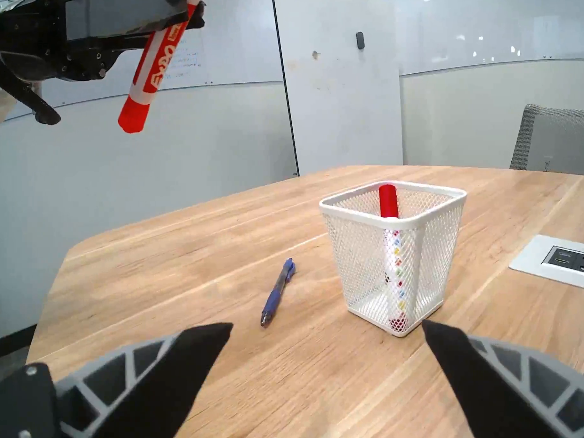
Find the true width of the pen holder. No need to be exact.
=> The pen holder: about 11 cm.
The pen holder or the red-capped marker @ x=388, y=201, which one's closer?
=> The pen holder, by the look of it.
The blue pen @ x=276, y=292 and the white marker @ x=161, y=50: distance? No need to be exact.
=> About 24 cm.
